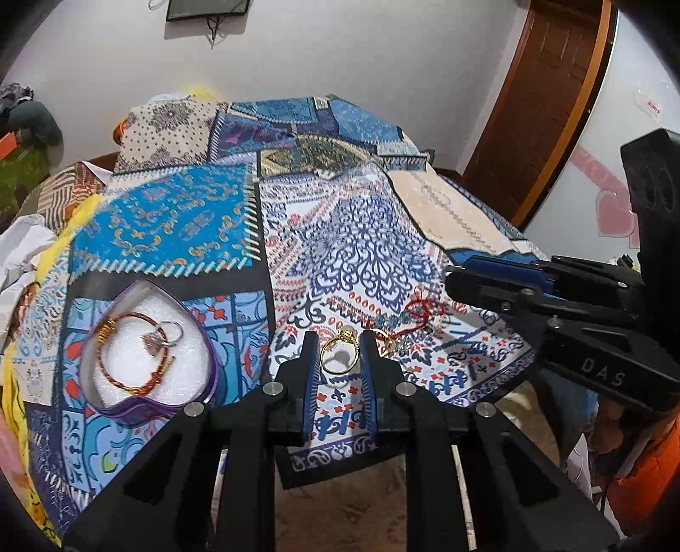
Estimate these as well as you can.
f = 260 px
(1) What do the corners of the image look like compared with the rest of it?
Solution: The corners are darkened, while the middle of the image is well lit.
(2) What distance separates pixel <141, 157> from the patchwork bedspread located at <361, 263>?
Solution: 52.1 centimetres
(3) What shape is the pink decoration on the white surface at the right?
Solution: A heart
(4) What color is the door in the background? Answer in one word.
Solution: Brown
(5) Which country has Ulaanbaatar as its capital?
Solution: Ulaanbaatar is the capital of Mongolia.
